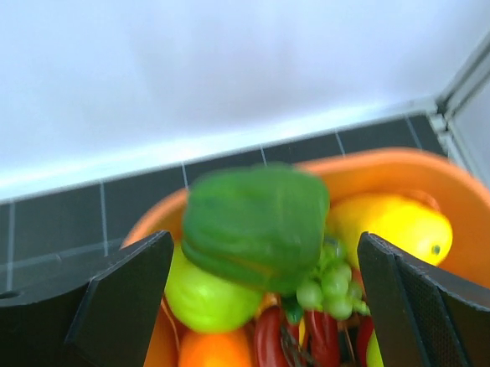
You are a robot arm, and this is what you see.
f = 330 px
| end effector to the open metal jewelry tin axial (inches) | not in view |
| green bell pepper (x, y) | (255, 221) |
